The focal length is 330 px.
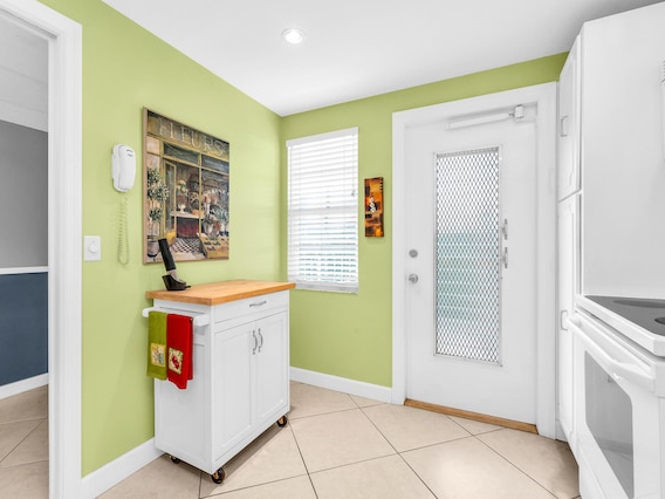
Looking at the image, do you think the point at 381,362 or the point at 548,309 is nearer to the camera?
the point at 548,309

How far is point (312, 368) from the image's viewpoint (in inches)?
115

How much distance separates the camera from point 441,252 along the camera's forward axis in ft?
8.10

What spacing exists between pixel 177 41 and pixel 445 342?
106 inches

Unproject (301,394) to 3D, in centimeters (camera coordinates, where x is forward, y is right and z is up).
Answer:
(271, -26, -121)

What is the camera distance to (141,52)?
1793 mm

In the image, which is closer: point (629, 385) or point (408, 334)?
point (629, 385)

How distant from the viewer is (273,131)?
2951mm

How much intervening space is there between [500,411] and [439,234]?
130 centimetres

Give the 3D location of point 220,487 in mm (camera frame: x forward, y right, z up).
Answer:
(1615, -565, -1199)

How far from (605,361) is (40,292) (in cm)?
394

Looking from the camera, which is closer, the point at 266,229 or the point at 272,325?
the point at 272,325

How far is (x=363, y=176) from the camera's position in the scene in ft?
8.80

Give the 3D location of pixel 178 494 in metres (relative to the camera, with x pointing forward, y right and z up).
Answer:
(1.56, -0.75, -1.20)

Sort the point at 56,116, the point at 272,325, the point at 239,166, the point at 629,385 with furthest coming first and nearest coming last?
the point at 239,166 → the point at 272,325 → the point at 56,116 → the point at 629,385

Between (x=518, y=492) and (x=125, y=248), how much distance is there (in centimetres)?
235

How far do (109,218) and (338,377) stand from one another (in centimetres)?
208

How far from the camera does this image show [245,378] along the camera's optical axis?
6.07 ft

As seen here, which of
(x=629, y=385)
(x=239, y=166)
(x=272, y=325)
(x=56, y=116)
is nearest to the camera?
(x=629, y=385)

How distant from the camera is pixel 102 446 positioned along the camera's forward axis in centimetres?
159

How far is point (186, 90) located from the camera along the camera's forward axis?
6.82 feet

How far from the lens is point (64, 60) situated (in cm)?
144

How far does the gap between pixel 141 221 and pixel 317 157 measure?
1.61 metres
